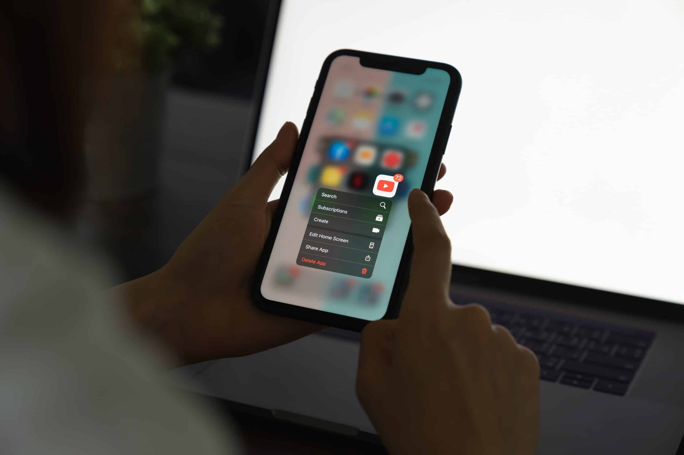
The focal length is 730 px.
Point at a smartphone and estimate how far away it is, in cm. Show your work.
Pixel: (355, 189)
Endpoints: (310, 320), (404, 58)
Apparent size = sqrt((404 - 310)^2 + (320 - 58)^2) = 278 px
Actual size ≈ 14.6 cm
Depth = focal length * actual size / apparent size = 730 * 14.6 / 278 = 38.3 cm
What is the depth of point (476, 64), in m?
0.462
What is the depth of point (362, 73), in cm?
39.9
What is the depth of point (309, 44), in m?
0.491
